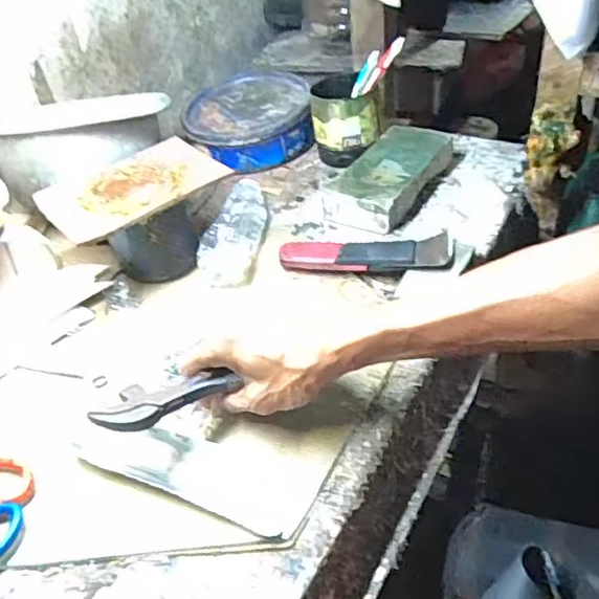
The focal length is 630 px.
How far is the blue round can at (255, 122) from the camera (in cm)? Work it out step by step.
Edges: (181, 122), (311, 122)
Actual span: about 18.7 cm
Span in pixels = 311 - 181 = 130 px
Distance = focal length * actual span / span in pixels = 630 * 18.7 / 130 = 90.6 cm
